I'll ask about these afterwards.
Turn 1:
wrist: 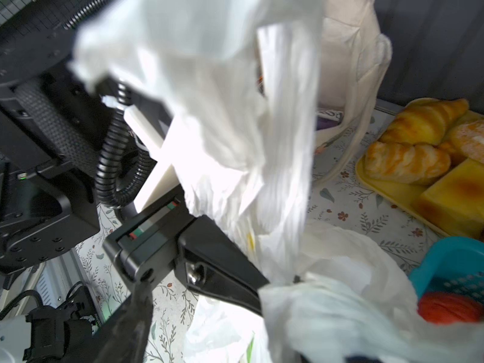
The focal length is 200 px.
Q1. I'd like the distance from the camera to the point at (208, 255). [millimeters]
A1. Judging by eye, the point at (208, 255) is 109 mm from the camera.

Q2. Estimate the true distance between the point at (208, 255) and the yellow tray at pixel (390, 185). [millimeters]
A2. Straight-line distance, the point at (208, 255) to the yellow tray at pixel (390, 185): 402 mm.

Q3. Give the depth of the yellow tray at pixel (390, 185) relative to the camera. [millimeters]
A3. From where the picture was taken, the yellow tray at pixel (390, 185) is about 392 mm away.

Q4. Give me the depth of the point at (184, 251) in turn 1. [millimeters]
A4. Seen from the camera, the point at (184, 251) in turn 1 lies at a depth of 114 mm.

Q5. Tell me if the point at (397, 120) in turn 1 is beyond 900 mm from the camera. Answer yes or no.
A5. No.

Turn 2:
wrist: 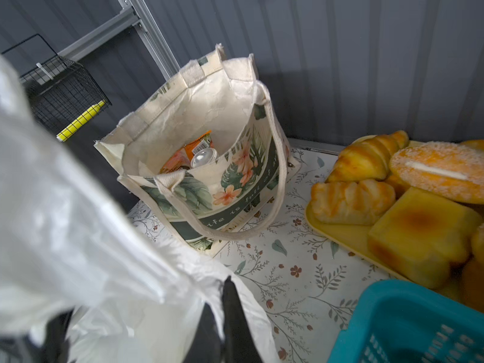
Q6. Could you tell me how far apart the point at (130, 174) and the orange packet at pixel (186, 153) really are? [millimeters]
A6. From the point at (130, 174) to the orange packet at pixel (186, 153) it is 181 mm.

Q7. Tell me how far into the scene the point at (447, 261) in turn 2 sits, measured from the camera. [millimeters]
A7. The distance between the lens and the point at (447, 261) in turn 2 is 236 mm.

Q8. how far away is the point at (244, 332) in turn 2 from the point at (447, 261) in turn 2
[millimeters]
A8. The distance separating the point at (447, 261) in turn 2 and the point at (244, 332) in turn 2 is roughly 276 mm.

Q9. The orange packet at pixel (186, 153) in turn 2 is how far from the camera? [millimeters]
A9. The picture puts the orange packet at pixel (186, 153) in turn 2 at a depth of 409 mm.

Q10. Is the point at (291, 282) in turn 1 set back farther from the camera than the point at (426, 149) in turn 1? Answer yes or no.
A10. No.

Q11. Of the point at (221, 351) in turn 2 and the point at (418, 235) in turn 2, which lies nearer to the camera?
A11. Comparing how far the point at (221, 351) in turn 2 and the point at (418, 235) in turn 2 are from the camera, the nearer is the point at (221, 351) in turn 2.

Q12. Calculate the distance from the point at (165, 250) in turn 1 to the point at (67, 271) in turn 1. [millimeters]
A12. distance from the point at (165, 250) in turn 1 to the point at (67, 271) in turn 1 is roughly 588 mm

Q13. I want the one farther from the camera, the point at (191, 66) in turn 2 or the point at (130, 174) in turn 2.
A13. In terms of distance to the camera, between the point at (191, 66) in turn 2 and the point at (130, 174) in turn 2 the larger belongs to the point at (191, 66) in turn 2.

